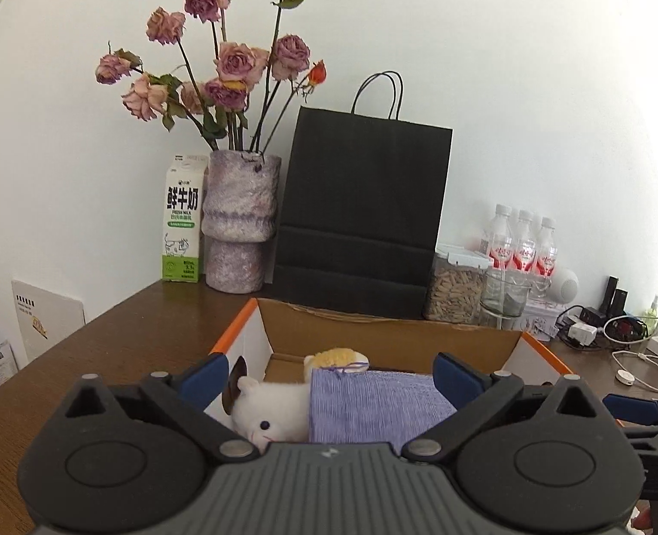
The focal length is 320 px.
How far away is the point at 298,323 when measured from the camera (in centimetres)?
34.9

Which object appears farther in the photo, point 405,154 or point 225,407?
point 405,154

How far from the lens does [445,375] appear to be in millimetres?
124

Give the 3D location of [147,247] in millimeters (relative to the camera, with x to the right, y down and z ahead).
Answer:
(-415, -48, 653)

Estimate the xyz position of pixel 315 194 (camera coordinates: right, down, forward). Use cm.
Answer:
(-2.1, -11.6, 50.2)

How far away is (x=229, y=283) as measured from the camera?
1.780 feet

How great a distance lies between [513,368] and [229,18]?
832 mm

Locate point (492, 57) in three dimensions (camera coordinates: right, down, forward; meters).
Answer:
(0.352, -0.459, 0.519)

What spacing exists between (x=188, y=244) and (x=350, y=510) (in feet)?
1.890

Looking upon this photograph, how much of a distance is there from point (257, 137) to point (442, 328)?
38.8cm

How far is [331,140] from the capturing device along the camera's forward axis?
1.598ft

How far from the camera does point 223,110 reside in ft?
1.528

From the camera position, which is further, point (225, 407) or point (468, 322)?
point (468, 322)

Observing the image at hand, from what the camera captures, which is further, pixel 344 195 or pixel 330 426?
pixel 344 195

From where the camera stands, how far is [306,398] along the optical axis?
0.220 metres

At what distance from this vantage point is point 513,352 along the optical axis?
0.350m

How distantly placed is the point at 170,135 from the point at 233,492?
71.9 centimetres

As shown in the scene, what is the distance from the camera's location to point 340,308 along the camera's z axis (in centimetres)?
53.2

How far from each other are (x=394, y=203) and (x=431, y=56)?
1.150ft

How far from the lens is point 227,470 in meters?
0.050

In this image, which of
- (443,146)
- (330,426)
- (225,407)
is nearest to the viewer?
(330,426)

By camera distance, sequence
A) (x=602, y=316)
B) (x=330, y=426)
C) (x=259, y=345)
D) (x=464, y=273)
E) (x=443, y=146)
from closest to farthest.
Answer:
(x=330, y=426) < (x=259, y=345) < (x=443, y=146) < (x=464, y=273) < (x=602, y=316)

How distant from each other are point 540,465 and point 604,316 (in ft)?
2.694
